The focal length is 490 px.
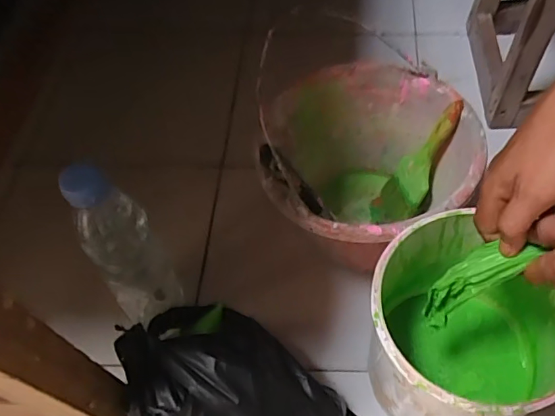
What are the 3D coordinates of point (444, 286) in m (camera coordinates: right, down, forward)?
(0.135, 0.063, 0.379)

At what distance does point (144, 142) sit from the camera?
4.337 ft

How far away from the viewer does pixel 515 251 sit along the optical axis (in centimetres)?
34.7

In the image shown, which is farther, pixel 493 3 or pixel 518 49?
pixel 493 3

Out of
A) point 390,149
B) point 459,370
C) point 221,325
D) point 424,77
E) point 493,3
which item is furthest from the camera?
point 493,3

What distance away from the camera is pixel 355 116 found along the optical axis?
2.079 ft

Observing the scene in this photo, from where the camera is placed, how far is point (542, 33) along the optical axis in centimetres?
60.0

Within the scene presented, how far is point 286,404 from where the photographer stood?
0.410 m

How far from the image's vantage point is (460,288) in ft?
1.235

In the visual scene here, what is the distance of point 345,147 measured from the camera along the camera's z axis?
0.662 m

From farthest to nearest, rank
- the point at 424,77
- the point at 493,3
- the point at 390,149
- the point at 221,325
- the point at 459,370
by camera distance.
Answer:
1. the point at 493,3
2. the point at 390,149
3. the point at 424,77
4. the point at 459,370
5. the point at 221,325

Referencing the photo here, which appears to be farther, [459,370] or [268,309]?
[268,309]

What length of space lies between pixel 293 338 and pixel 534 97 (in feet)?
1.568

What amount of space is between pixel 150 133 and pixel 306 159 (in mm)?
762

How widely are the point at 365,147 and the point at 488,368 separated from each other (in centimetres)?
32.6

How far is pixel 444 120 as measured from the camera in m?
0.541

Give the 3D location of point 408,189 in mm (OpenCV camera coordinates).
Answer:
(165, -24, 606)

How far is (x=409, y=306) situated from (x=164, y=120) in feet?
3.036

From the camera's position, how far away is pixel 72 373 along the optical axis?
38.3 centimetres

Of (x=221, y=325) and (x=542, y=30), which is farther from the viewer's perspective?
(x=542, y=30)

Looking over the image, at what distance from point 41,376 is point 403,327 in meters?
0.370

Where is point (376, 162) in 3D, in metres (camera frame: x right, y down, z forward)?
(0.139, -0.063, 0.675)

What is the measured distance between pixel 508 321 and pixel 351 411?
0.669 feet
